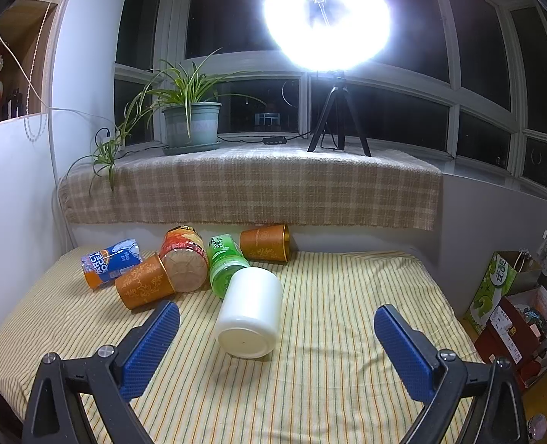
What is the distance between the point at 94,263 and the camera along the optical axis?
32.9cm

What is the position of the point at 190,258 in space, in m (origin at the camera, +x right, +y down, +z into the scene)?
(-0.126, 0.055, 0.339)

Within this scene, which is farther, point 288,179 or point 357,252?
point 357,252

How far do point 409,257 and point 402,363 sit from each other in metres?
0.44

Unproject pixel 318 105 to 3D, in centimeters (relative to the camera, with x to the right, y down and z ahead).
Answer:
(22.0, -58.2, 105.2)

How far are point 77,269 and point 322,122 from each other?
0.63 meters

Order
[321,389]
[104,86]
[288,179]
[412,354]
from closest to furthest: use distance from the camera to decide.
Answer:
[412,354]
[321,389]
[288,179]
[104,86]

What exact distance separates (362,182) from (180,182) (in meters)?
0.35

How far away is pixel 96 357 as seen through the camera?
0.06m

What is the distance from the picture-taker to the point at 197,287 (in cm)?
35.8

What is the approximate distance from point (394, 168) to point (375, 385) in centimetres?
36.7

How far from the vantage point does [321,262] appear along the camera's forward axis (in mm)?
438

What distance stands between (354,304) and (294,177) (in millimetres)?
240

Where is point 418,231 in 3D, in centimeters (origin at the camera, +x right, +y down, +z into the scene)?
(32.1, 1.7, 44.9)

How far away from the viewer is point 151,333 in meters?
0.08

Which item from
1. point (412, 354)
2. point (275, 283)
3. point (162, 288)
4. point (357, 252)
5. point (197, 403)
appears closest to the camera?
point (412, 354)

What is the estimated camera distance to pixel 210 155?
1.459 ft

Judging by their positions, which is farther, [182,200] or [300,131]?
[300,131]

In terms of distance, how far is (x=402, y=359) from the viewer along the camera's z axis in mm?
71

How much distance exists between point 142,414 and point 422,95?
5.098 ft

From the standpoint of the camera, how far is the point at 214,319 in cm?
30.5

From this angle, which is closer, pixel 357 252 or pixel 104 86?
pixel 357 252

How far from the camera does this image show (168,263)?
12.93 inches
